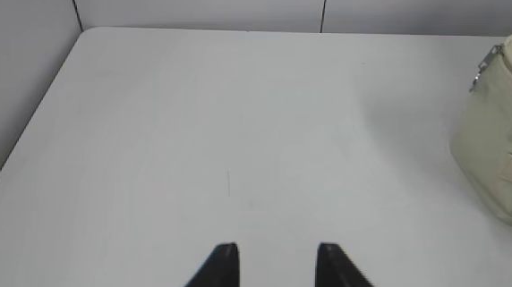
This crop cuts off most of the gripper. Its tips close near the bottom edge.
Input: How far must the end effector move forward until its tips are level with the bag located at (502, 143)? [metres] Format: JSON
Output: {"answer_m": 0.282}
